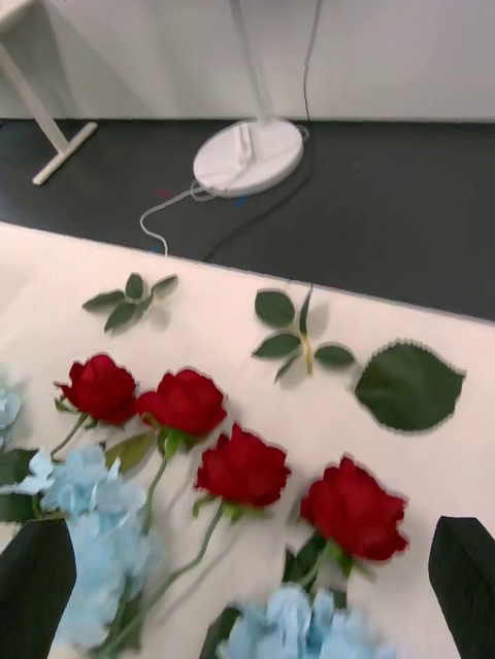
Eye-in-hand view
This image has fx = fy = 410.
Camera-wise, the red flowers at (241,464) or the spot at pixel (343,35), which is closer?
The red flowers at (241,464).
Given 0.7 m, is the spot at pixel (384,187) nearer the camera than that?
No.
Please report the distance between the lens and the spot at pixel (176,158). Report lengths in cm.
214.9 cm.
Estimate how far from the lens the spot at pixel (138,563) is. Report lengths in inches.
14.3 in.
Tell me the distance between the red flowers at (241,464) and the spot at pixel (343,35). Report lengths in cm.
183.3 cm.
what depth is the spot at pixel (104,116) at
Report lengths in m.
2.571 m.
